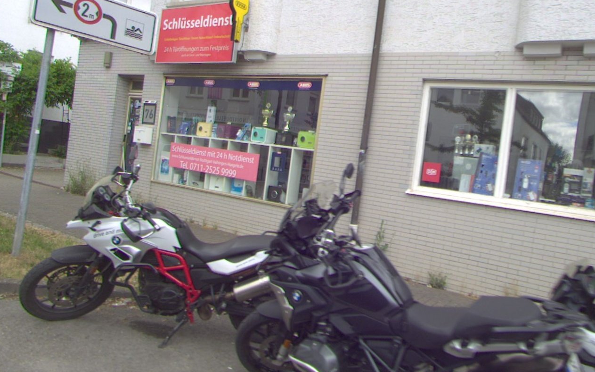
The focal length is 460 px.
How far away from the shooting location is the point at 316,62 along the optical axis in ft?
23.9

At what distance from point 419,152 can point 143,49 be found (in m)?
3.72

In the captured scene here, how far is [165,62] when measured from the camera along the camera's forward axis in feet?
29.7

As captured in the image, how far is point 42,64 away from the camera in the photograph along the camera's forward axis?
15524mm

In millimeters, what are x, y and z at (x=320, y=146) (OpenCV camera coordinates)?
(367, -578, 7169)

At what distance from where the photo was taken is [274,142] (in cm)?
811

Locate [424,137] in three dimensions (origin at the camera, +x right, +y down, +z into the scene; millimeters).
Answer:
(1751, -634, 6200)

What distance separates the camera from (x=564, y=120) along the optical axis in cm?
816

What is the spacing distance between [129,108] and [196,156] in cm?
276

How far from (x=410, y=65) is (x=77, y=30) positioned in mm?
4054

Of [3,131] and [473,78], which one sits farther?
[3,131]

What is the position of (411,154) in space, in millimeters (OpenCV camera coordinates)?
(1557, -416, 6213)

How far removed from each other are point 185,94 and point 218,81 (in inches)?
72.4

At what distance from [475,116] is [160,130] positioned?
6.37m

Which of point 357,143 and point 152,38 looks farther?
point 357,143

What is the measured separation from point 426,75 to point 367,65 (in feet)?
3.16

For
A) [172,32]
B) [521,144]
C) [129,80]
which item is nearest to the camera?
[521,144]

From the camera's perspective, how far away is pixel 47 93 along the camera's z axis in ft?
48.4

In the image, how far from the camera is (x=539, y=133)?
8.14m

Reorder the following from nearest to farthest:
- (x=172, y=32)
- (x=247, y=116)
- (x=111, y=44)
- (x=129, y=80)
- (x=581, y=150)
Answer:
(x=111, y=44), (x=581, y=150), (x=172, y=32), (x=129, y=80), (x=247, y=116)

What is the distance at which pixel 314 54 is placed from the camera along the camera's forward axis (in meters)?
7.34

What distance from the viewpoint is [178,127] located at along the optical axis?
10.2m

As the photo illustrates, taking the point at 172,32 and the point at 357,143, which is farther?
the point at 172,32
